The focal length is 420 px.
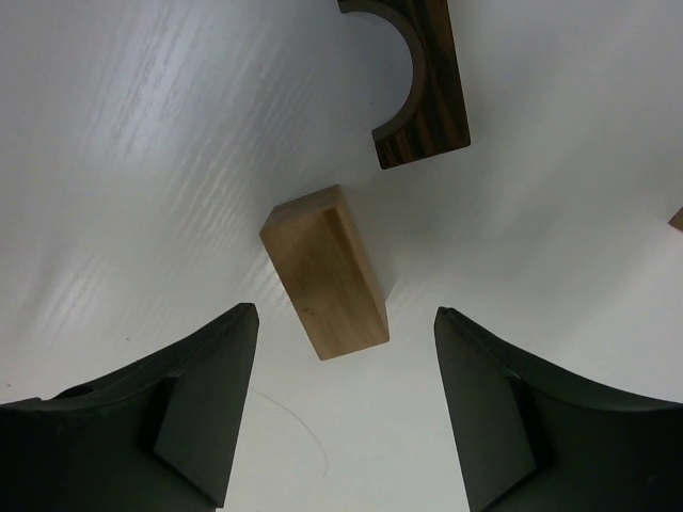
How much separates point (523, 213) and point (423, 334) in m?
0.069

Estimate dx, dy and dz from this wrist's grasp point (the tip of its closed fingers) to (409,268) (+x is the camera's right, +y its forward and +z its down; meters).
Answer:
(0.028, 0.032, -0.019)

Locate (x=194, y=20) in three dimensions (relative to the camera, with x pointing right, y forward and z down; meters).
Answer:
(-0.053, 0.143, -0.083)

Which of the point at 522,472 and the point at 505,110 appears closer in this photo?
the point at 522,472

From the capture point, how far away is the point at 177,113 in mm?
155

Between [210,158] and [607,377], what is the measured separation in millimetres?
208

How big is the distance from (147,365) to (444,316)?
9.7 cm

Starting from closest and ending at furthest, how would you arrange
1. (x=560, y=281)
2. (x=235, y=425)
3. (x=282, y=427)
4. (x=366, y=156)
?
(x=235, y=425), (x=366, y=156), (x=560, y=281), (x=282, y=427)

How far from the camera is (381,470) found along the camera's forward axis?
23.2 cm

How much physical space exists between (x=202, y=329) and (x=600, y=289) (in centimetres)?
16.5

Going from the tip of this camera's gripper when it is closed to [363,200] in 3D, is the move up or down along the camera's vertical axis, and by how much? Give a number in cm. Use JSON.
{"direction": "up", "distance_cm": 4.6}

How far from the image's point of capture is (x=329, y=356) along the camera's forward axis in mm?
165

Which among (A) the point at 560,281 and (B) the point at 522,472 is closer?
(B) the point at 522,472

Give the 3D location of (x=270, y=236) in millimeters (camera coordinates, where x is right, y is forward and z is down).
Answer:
(-27, 145, -9)

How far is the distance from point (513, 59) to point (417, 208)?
6.3 cm

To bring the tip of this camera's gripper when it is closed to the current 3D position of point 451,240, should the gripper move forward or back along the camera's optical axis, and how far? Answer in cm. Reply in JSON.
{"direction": "forward", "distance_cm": 2.6}

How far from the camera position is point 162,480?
3.25 inches

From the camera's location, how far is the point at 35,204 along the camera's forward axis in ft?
0.560

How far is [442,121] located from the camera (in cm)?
12.9

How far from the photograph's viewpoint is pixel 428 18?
0.118 m

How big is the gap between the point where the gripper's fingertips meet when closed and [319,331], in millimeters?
15

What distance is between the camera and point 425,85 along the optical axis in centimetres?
12.6

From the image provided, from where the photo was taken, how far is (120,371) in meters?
0.091

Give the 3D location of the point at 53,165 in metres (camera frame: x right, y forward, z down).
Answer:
(-0.117, 0.164, -0.038)

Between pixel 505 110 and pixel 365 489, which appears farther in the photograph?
pixel 365 489

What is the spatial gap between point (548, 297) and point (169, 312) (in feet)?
0.560

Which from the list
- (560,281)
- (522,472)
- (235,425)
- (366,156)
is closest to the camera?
(522,472)
